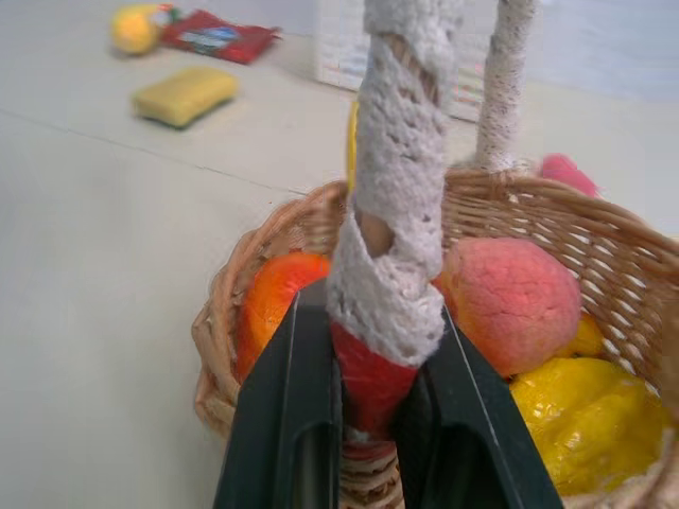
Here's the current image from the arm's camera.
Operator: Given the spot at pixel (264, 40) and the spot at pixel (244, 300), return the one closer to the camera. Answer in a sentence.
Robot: The spot at pixel (244, 300) is closer to the camera.
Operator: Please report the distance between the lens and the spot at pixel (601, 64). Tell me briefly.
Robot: Approximately 0.544 m.
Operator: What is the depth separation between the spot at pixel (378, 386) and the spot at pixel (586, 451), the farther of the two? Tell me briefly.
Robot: 0.107 m more distance.
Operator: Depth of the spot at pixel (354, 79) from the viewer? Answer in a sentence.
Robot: I'd say 0.498 m.
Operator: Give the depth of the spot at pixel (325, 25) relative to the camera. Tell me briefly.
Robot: Around 0.474 m.
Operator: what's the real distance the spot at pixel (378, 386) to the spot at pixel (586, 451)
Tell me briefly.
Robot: Roughly 0.158 m.
